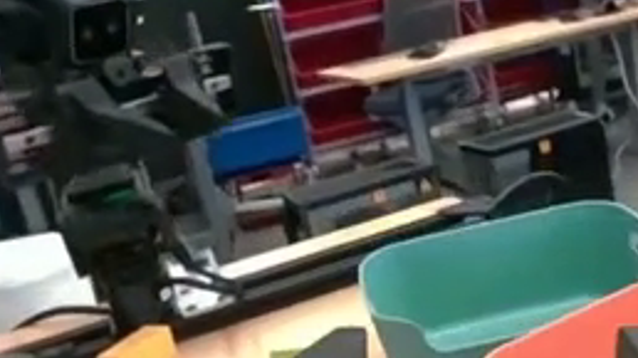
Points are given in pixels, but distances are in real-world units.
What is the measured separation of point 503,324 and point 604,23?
3.138 meters

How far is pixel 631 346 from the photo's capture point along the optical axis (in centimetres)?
9.4

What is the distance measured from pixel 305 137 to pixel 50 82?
3.324 meters

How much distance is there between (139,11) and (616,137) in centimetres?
382.1

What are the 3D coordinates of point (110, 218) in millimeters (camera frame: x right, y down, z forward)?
(-175, 35, 706)

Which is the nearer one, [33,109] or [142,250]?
[33,109]

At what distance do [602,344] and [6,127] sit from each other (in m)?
0.387

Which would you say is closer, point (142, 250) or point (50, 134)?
point (50, 134)

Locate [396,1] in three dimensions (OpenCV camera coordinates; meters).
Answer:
(0.394, -0.875, 3.990)

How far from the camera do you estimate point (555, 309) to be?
622 millimetres

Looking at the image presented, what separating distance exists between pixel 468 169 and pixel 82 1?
7.659 ft

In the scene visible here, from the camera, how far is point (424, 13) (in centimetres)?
402.1

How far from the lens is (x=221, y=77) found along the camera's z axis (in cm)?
62.4

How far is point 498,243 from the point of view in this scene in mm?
636

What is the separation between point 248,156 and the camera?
385.9 centimetres

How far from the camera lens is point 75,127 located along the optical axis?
0.530m

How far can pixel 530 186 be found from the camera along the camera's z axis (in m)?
0.834

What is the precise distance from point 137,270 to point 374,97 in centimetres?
315.5

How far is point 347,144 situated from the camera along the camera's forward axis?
4.109m

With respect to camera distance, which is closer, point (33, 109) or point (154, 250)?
point (33, 109)

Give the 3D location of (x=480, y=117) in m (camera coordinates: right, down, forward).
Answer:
(0.780, -0.294, 3.801)
